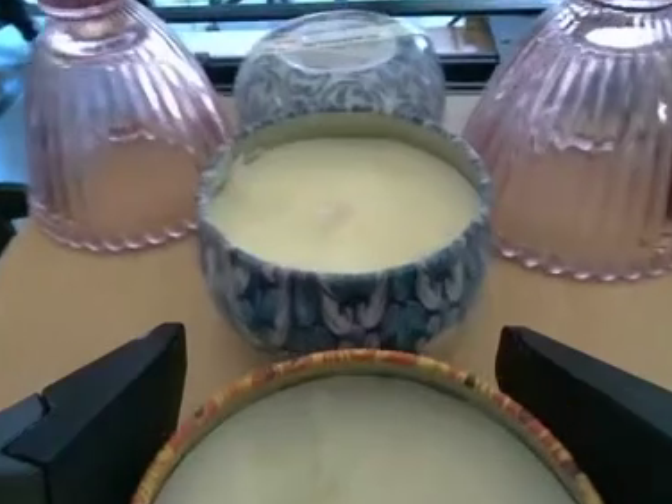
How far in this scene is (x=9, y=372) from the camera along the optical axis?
0.417 feet

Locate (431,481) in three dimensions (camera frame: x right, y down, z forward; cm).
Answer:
(1.3, 3.2, 8.2)

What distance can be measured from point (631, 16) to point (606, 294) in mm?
61

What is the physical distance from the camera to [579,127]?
13.4 centimetres

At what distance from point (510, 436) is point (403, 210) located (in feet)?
0.151

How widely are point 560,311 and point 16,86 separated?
2.751 metres

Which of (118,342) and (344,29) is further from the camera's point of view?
(344,29)

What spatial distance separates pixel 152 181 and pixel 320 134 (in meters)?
0.049

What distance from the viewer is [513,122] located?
0.142 metres

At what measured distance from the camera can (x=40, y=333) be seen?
13.5cm

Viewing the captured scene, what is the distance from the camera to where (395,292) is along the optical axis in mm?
99

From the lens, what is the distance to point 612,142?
13.4cm

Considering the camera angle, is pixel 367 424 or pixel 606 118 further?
pixel 606 118

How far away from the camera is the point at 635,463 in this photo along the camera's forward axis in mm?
74

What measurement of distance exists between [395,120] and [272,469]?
0.267 ft

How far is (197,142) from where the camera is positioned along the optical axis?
15.3cm

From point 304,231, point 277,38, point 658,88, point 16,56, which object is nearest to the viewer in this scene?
point 304,231

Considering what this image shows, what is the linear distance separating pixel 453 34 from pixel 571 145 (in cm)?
45.7

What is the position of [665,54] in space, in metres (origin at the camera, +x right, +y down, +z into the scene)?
(0.070, -0.042, 0.129)

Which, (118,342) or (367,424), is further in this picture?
(118,342)

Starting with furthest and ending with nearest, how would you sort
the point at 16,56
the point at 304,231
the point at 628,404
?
the point at 16,56, the point at 304,231, the point at 628,404

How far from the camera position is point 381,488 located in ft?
0.268

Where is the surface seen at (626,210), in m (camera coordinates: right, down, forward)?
(0.067, -0.010, 0.140)
